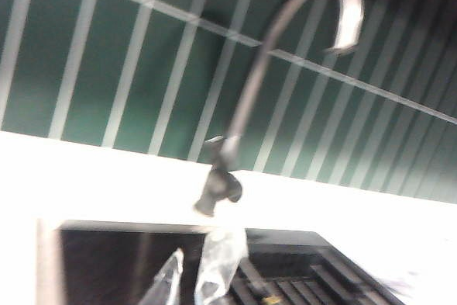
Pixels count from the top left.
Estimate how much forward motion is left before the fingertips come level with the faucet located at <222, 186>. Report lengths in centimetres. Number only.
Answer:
35
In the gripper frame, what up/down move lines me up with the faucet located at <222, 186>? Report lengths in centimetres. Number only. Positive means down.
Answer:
24
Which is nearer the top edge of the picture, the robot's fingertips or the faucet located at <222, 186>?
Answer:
the faucet located at <222, 186>
